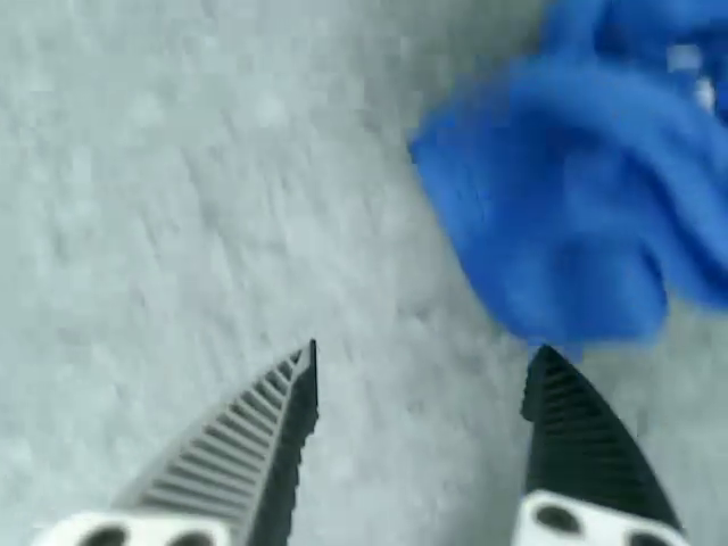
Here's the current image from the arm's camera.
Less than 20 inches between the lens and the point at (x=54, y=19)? Yes.
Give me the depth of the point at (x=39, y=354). 234 millimeters.
